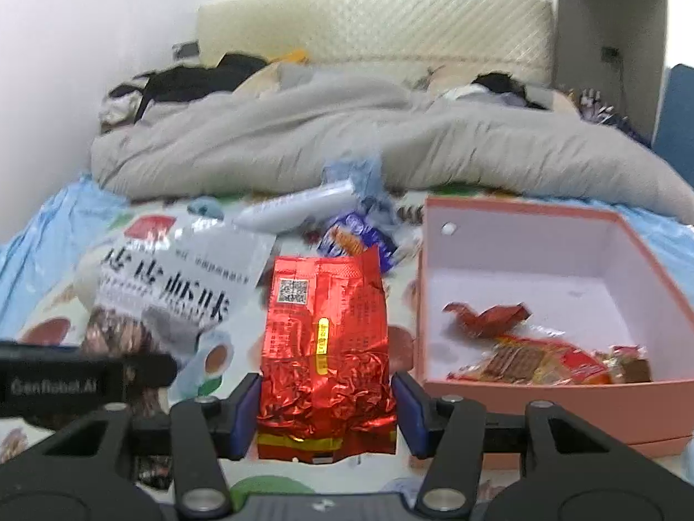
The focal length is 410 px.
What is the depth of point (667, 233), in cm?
62.0
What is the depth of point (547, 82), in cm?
165.2
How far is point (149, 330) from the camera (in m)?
0.201
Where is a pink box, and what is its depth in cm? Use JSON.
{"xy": [581, 269], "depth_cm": 54.4}
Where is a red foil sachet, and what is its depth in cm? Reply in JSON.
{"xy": [326, 394], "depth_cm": 13.7}
